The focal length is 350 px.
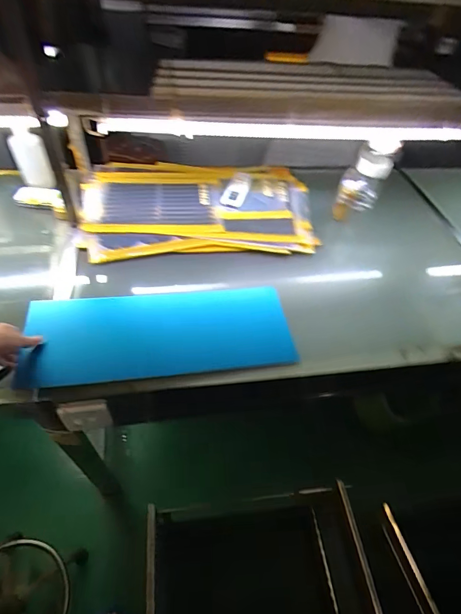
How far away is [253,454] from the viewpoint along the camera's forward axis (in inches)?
54.09

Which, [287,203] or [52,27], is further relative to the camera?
[287,203]

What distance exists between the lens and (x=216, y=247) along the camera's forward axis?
916mm

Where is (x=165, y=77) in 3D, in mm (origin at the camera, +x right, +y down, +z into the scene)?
(-145, -509, 787)

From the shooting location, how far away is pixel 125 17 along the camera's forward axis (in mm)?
1058

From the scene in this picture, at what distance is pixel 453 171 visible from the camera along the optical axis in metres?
1.295

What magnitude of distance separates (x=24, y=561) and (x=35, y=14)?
132.3 cm

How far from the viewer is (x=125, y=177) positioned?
1.019 meters

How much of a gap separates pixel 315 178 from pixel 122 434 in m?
1.187

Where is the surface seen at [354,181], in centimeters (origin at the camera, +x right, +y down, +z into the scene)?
(35.0, -35.5, 100.2)

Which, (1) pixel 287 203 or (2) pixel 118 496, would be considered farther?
(2) pixel 118 496

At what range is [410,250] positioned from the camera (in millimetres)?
1229

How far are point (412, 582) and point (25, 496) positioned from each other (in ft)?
3.888

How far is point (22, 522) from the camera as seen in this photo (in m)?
1.114

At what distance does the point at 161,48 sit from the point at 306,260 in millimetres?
1009

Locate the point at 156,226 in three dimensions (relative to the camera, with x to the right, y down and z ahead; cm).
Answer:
(-19.0, -20.8, 91.5)

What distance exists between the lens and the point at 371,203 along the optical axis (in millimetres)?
1091

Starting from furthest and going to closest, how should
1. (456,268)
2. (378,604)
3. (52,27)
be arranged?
(456,268) > (378,604) > (52,27)

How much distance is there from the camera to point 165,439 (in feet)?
4.499

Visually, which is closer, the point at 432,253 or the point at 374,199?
the point at 374,199

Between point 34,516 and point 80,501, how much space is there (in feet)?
0.446

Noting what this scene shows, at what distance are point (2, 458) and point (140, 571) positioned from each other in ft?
1.917

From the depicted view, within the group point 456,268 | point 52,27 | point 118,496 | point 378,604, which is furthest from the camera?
point 456,268
